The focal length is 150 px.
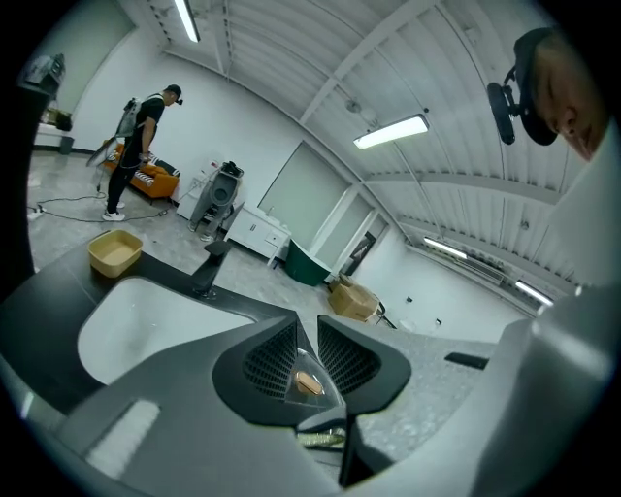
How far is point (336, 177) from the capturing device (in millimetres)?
3341

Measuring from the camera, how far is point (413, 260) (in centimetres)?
438.9

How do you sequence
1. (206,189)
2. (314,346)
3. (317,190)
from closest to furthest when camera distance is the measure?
(314,346)
(206,189)
(317,190)

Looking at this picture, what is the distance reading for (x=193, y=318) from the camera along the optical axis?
0.332 metres

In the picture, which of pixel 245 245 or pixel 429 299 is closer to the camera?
pixel 245 245

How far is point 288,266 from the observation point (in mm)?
3045

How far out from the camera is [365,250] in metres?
4.508

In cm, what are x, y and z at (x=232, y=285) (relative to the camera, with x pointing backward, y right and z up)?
(-165.1, -93.3, -50.0)

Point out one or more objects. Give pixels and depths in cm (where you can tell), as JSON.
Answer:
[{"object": "sponge", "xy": [319, 440]}, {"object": "knob", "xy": [309, 381], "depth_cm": 26.6}, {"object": "person", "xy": [142, 146]}]

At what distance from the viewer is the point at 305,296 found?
8.588ft

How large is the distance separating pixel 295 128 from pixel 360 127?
1.429m

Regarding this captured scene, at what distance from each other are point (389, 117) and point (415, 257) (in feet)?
14.728

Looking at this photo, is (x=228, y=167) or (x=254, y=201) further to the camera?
(x=254, y=201)

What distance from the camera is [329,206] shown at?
11.620ft

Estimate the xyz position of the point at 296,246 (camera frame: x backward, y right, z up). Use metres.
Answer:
(-2.885, -0.235, -0.014)

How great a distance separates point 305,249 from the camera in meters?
3.542

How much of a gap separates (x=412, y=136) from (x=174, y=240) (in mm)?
3526

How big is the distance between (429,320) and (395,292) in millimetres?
1441
